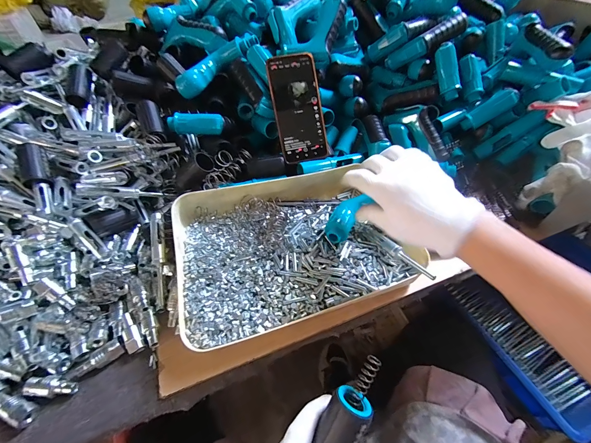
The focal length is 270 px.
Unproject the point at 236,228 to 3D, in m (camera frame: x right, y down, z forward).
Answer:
(-0.091, 0.011, 0.421)

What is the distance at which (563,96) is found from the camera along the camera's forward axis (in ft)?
1.51

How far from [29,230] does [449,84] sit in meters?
0.69

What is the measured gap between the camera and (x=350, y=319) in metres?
0.36

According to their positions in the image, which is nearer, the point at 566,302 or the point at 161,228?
the point at 566,302

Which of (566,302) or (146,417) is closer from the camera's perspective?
(566,302)

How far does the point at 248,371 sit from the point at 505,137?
0.58 meters

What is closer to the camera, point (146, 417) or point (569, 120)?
point (146, 417)

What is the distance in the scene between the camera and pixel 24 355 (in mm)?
321

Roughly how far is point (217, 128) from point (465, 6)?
0.56 meters

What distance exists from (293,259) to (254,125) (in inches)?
10.23

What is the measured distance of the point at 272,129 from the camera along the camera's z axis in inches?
18.22

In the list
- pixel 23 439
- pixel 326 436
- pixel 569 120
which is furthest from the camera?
pixel 569 120

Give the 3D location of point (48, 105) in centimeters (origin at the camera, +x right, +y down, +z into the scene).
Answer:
(-40.2, -18.9, 44.1)

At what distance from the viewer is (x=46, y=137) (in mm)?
432

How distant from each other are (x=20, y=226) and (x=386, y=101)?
623 millimetres

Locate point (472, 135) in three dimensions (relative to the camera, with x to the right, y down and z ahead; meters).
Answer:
(0.334, -0.162, 0.512)

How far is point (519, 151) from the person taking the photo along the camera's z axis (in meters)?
0.49

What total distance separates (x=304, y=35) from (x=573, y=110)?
468mm

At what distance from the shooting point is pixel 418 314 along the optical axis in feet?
2.25

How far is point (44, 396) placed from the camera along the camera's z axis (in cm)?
30.7

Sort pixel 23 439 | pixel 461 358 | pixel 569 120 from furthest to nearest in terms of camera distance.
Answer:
pixel 461 358, pixel 569 120, pixel 23 439

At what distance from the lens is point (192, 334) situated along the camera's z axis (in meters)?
0.31
